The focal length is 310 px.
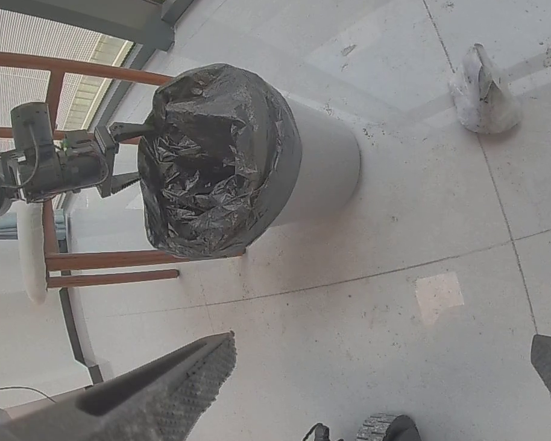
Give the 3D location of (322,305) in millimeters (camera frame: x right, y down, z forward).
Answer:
(85, 163, 592)

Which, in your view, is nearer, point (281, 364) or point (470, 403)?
point (470, 403)

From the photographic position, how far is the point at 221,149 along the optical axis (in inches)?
15.75

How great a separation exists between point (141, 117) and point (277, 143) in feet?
3.658

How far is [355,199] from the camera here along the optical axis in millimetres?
518

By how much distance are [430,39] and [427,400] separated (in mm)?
597

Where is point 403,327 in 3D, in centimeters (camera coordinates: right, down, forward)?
(19.7, 17.9, 46.9)

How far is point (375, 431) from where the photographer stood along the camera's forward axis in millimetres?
418

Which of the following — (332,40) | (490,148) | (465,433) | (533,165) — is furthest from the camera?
(332,40)

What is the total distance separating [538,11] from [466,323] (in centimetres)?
47.5

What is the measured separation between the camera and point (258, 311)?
0.738 m

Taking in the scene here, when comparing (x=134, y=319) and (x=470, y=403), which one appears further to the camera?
(x=134, y=319)

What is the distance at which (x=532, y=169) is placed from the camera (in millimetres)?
306

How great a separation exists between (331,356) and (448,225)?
349 millimetres

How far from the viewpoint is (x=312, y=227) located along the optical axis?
0.596 m

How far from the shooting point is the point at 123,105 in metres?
1.423

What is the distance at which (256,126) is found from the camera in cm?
32.7

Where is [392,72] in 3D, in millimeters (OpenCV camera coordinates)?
(179, -242, 449)

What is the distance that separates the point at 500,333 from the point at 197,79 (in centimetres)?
53.2

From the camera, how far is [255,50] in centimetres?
70.1

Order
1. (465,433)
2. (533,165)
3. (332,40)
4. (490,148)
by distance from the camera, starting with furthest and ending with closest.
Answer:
(332,40) → (465,433) → (490,148) → (533,165)

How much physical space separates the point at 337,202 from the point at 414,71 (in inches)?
9.77

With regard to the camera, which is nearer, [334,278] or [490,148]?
[490,148]
